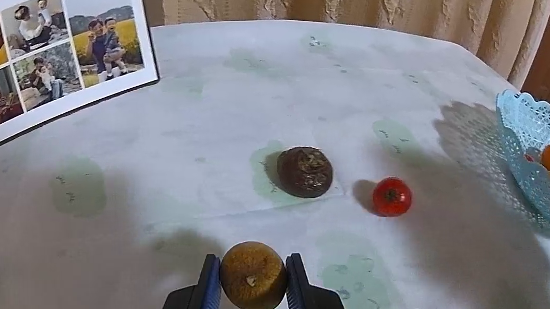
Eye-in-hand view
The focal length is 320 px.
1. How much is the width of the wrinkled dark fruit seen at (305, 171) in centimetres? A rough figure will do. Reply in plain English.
roughly 4 cm
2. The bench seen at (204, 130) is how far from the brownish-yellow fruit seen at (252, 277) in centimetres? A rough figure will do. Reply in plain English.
I get 18 cm.
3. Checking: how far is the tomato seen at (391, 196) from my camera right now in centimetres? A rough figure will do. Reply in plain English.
That's 20 cm.
